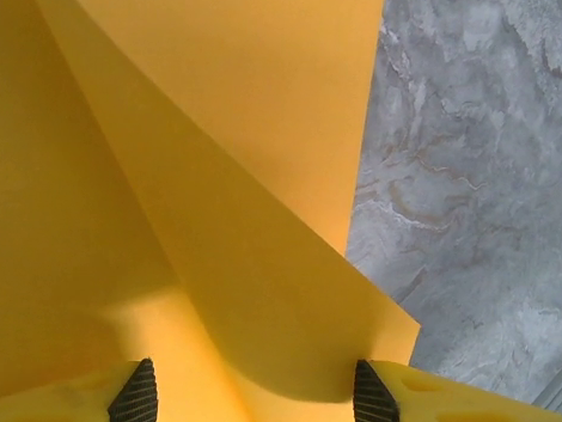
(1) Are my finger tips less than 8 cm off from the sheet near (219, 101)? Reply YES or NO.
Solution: YES
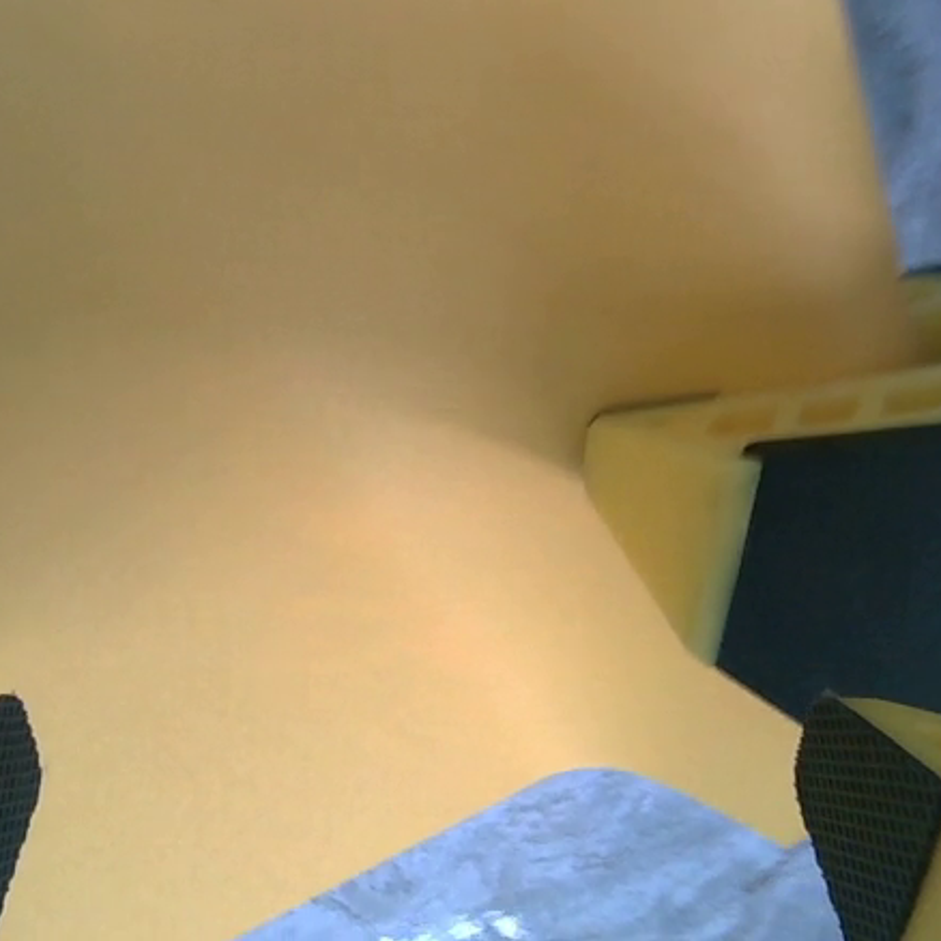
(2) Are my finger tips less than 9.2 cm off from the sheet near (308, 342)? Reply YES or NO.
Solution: YES
